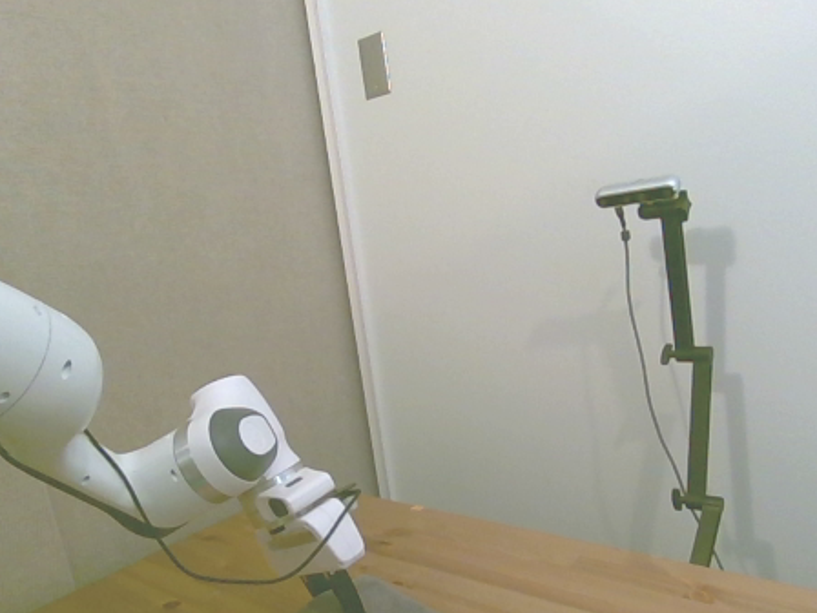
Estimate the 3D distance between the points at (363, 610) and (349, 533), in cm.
11.6
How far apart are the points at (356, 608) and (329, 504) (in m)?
0.138
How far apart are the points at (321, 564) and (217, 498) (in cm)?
14.6
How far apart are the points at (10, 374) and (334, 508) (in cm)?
37.3
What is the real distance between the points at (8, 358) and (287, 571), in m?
0.479
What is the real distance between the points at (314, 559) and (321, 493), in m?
0.084
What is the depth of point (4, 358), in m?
0.522
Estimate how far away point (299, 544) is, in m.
0.848
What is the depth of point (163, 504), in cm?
75.8
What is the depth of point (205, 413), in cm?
77.0
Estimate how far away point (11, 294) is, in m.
0.541
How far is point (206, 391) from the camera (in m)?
0.825
